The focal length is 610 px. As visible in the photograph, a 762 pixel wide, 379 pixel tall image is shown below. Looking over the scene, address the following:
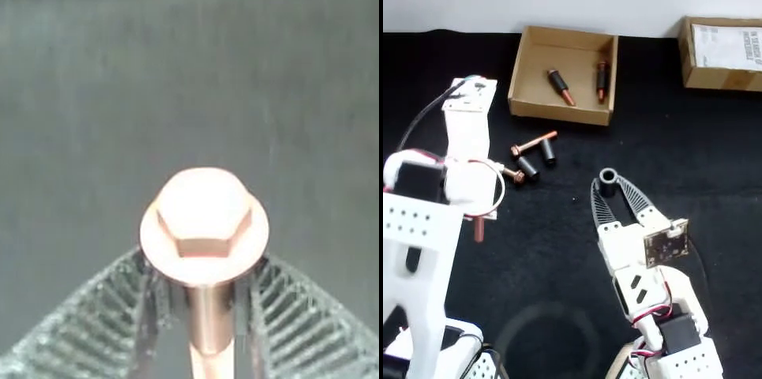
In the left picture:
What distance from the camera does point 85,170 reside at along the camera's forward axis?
0.25 metres

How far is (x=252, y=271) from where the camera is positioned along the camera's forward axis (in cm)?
11.3

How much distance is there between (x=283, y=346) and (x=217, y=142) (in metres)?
0.16

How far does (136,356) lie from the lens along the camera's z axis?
9.7cm

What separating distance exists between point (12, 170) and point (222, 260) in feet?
0.55

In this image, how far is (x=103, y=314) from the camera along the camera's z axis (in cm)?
10.2

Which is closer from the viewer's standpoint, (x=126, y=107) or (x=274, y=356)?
(x=274, y=356)

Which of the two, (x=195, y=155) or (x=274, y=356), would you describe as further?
(x=195, y=155)

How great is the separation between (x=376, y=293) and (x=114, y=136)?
0.13 m

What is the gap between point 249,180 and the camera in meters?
0.25

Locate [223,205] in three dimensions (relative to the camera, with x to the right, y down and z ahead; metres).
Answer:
(0.006, 0.003, 0.105)

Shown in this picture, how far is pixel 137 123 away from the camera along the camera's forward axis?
24.7cm

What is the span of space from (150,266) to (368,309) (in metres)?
0.17

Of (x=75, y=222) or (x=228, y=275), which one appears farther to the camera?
(x=75, y=222)

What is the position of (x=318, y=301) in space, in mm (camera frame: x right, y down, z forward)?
(22, 19, 103)

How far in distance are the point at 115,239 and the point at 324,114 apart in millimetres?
100

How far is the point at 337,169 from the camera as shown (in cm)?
24.6

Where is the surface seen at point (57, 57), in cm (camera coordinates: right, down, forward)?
(-5.1, -5.2, 24.5)

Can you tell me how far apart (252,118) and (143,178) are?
0.167ft

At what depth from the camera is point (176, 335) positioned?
0.26 m

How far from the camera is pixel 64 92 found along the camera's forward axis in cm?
24.7
